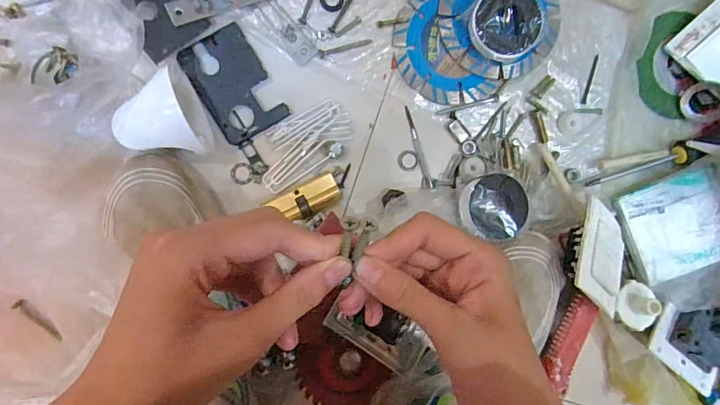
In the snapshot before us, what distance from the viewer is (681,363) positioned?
1.355 feet

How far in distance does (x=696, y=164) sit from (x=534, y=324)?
0.718 ft

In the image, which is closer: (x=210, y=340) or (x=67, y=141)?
(x=210, y=340)

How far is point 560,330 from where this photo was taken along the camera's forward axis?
1.359ft

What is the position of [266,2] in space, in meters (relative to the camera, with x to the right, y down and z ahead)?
(-0.081, -0.173, 0.381)

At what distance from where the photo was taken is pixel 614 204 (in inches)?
16.34

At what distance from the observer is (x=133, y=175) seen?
34.2 centimetres

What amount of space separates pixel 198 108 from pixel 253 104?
0.045 meters

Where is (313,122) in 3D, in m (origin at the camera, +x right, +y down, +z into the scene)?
(-0.041, -0.071, 0.392)

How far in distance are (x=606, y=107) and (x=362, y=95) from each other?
236 mm

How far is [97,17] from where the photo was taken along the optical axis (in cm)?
33.3

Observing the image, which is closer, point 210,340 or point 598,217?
point 210,340

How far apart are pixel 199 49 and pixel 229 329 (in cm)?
27.5

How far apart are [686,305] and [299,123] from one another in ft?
1.293

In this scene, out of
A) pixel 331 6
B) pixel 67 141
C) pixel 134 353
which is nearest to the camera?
pixel 134 353

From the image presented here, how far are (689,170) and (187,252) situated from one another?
44.5cm

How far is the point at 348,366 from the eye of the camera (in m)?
0.415

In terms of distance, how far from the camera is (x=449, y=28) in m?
0.394

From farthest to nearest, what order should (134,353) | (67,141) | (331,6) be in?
(331,6)
(67,141)
(134,353)

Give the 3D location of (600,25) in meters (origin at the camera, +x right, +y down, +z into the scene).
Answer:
(0.231, -0.170, 0.414)

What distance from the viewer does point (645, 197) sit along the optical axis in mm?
409

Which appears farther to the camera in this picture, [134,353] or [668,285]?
[668,285]

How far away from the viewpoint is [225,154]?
1.274 ft
